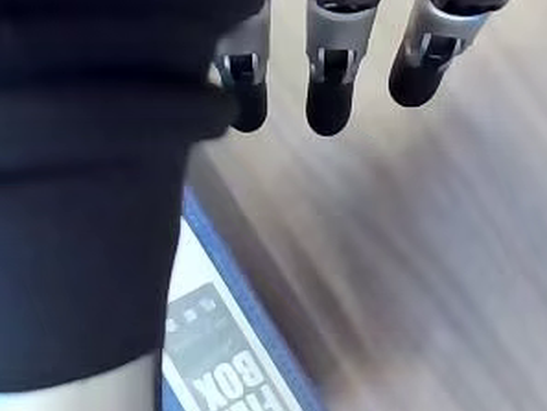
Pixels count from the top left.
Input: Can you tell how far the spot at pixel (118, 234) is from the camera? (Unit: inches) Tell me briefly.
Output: 2.0 inches, roughly.
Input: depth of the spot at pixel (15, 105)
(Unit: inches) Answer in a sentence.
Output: The depth is 1.7 inches.
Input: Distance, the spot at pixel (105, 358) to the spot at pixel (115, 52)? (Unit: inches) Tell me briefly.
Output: Just about 1.1 inches.
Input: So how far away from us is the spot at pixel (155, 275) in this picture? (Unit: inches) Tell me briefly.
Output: 2.3 inches or so.
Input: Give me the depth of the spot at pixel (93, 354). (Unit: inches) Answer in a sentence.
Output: Its depth is about 2.0 inches.
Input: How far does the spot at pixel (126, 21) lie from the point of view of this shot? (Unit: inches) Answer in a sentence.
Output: The camera is 1.9 inches from the spot at pixel (126, 21).
